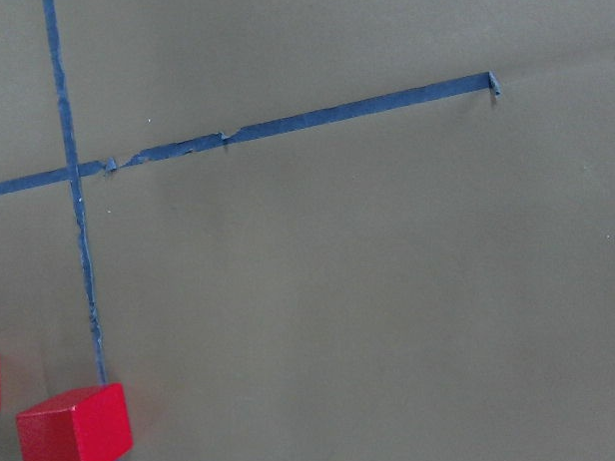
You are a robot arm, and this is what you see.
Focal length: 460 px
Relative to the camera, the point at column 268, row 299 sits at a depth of thirty-two centimetres.
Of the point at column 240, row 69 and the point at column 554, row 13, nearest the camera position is the point at column 554, row 13.
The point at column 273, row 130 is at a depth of thirty-two centimetres.
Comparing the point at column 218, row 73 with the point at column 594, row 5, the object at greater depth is the point at column 218, row 73.
